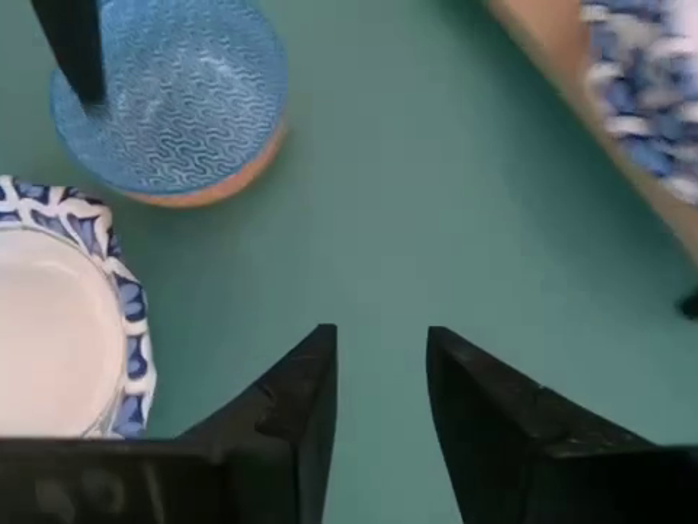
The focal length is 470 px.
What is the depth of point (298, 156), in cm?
29.3
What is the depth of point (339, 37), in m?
0.311
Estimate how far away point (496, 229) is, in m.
0.280
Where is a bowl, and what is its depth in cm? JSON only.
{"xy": [178, 143], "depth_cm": 25.5}
